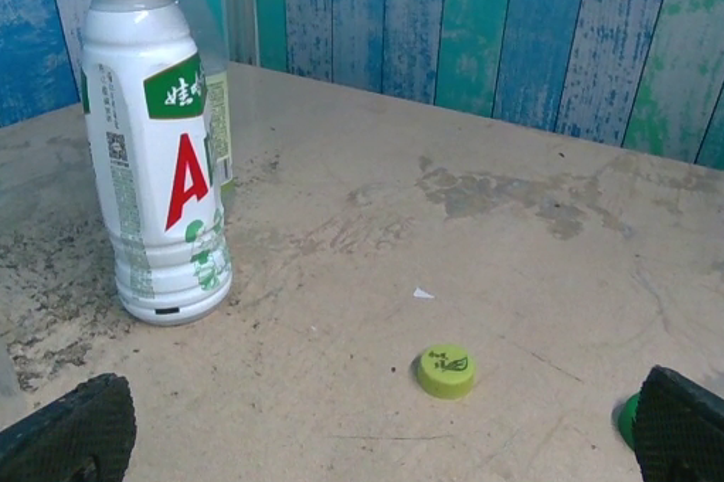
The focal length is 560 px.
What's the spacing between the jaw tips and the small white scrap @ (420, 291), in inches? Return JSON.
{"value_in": 10.7}
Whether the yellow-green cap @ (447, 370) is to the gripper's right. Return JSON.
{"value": true}
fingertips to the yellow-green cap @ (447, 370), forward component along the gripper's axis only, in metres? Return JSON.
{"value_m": 0.150}
